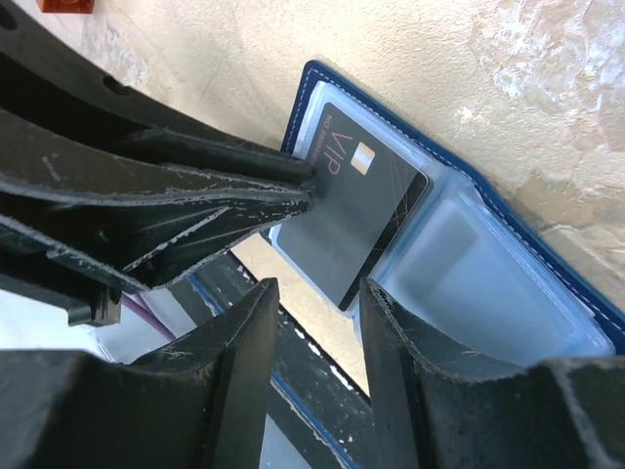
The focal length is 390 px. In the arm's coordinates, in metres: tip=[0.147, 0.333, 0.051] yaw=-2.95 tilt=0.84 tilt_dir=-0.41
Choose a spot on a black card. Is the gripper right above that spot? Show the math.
Black card: at (367, 190)
Where the gripper would land: (362, 260)
Gap right in the image ≈ 0.000 m
Gap up in the image ≈ 0.033 m
Image right, in the arm's axes = (cos(yaw), sin(yaw)) = (cos(-2.95), sin(-2.95)) = (-0.982, -0.190)
Image up, in the arm's axes = (-sin(yaw), cos(yaw)) = (0.190, -0.982)
Move = gap right × image right + gap up × image up = 0.000 × (-0.982, -0.190) + 0.033 × (0.190, -0.982) = (0.006, -0.032) m
Goal = tip + move = (0.147, 0.333) + (0.006, -0.032) = (0.153, 0.301) m
Length of the move = √(0.006² + (-0.032)²) = 0.033 m
Lined up (within 0.02 m)? 0.033 ≥ 0.02, so no
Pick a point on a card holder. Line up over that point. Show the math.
Card holder: at (465, 264)
Where the gripper would land: (362, 260)
Gap right in the image ≈ 0.043 m
Gap up in the image ≈ 0.012 m
Image right, in the arm's axes = (cos(yaw), sin(yaw)) = (cos(-2.95), sin(-2.95)) = (-0.982, -0.190)
Image up, in the arm's axes = (-sin(yaw), cos(yaw)) = (0.190, -0.982)
Move = gap right × image right + gap up × image up = 0.043 × (-0.982, -0.190) + 0.012 × (0.190, -0.982) = (-0.040, -0.020) m
Goal = tip + move = (0.147, 0.333) + (-0.040, -0.020) = (0.107, 0.313) m
Length of the move = √((-0.040)² + (-0.020)²) = 0.045 m
Lined up before moving (within 0.02 m)? 0.045 ≥ 0.02, so no
